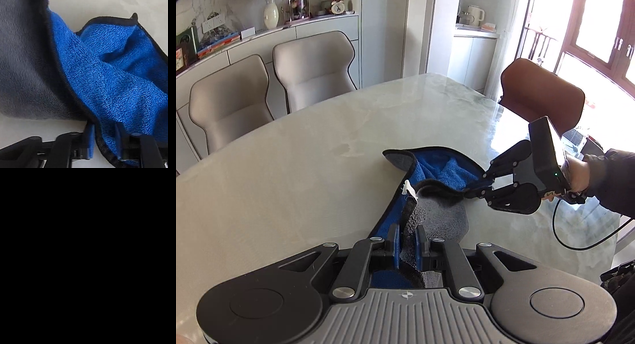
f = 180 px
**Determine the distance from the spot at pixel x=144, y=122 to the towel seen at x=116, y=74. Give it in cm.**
5.3

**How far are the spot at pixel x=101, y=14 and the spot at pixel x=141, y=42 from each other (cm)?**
10.2

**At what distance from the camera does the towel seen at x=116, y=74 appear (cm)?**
17.0

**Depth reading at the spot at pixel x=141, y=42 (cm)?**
20.9

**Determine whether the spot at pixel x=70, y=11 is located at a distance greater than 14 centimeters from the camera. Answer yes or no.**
Yes.

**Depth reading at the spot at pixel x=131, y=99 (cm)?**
16.5

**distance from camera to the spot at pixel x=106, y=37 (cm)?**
18.8

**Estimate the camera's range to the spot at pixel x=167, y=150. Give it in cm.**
8.0

